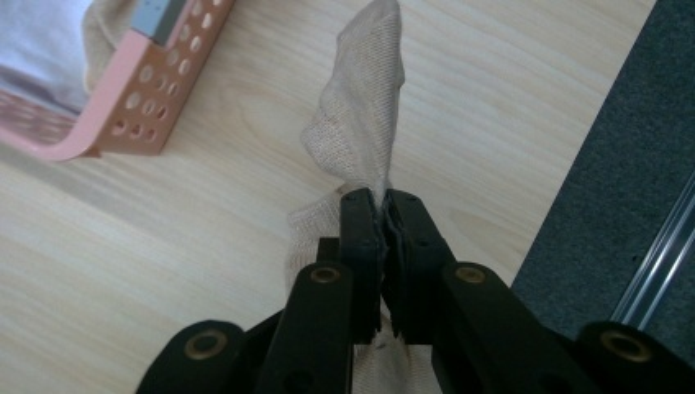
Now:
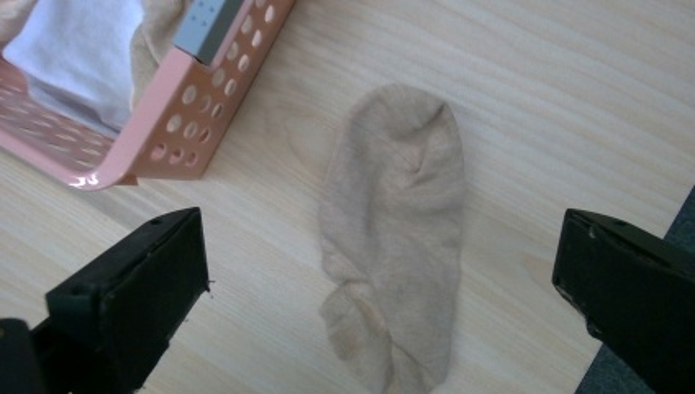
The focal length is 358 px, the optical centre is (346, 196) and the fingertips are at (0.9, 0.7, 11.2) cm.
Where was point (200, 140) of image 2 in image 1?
[158, 117]
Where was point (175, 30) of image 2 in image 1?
[127, 12]
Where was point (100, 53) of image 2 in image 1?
[48, 33]
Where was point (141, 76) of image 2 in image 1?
[95, 56]
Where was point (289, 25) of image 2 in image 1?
[237, 8]
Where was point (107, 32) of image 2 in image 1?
[54, 12]
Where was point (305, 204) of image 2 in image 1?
[260, 174]
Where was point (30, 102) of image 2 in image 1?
out of view
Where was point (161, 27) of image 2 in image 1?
[113, 8]
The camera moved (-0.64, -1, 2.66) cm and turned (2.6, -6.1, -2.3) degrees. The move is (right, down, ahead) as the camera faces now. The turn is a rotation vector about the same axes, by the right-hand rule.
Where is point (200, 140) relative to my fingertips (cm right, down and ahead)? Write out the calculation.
In image 1: (158, 117)
Lens distortion: small
Corrected for the turn = (158, 117) rotated by (-2.6, 6.1, 2.3) degrees = (208, 131)
Shift in y = 131 - 140 = -9 px, too small to triangulate
Depth ≈ 19.2 cm
Right of the camera = (x - centre x) · depth / focal length = (200 - 346) · 19.2 / 358 = -7.8 cm
Down from the camera = (y - centre y) · depth / focal length = (140 - 196) · 19.2 / 358 = -3.0 cm
Offset = (right, down, depth) - fingertips = (-7.8, -3.0, 19.2) - (0.9, 0.7, 11.2) = (-8.7, -3.7, 8.0) cm
Would the fingertips close on that exact spot? no
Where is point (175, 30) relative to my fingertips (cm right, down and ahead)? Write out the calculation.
In image 1: (127, 12)
Lens distortion: small, but the shift is too small to rely on once the turn is undone
Depth ≈ 17.9 cm
Right of the camera ≈ -8.7 cm
Down from the camera ≈ -8.4 cm
Offset = (right, down, depth) - fingertips = (-8.7, -8.4, 17.9) - (0.9, 0.7, 11.2) = (-9.6, -9.1, 6.7) cm
Would the fingertips close on that exact spot? no
